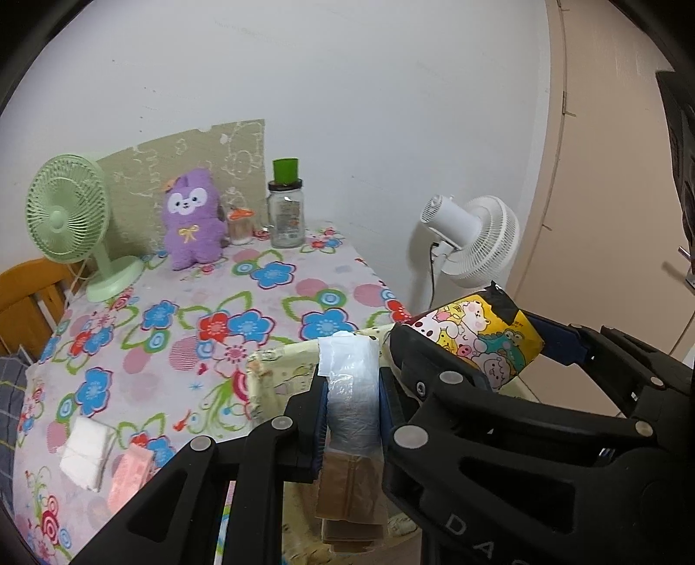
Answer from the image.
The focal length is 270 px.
the green cup seen at 286,171 z distance from camera = 463 millimeters.
camera proximity the flowered tablecloth seen at 217,313 vs the purple plush toy seen at 191,219 = The flowered tablecloth.
the small bottle seen at 240,226 / the flowered tablecloth seen at 217,313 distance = 249 millimeters.
sensor-to-point 480,124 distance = 651 millimeters.
the green cup seen at 286,171 to the purple plush toy seen at 191,219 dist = 214 millimeters.
point 153,284 camera distance = 428 millimeters.
the small bottle seen at 240,226 depth (from camera) = 538 millimeters.
